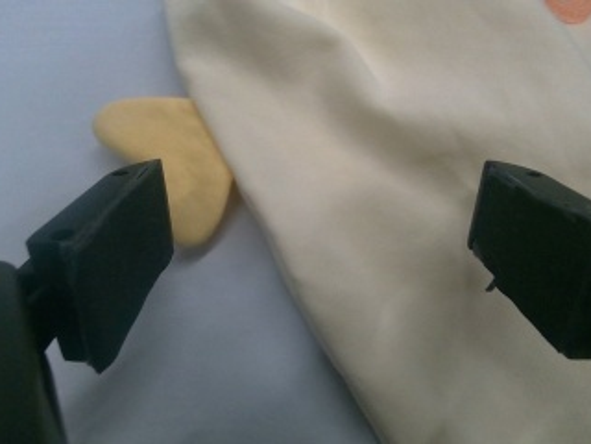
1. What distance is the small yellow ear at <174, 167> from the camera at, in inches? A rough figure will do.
Maybe 4 in.
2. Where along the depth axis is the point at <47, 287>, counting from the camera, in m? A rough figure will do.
Looks like 0.07 m.
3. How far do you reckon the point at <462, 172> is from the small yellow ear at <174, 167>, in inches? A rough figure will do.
roughly 3 in
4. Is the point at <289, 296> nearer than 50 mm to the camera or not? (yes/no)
no
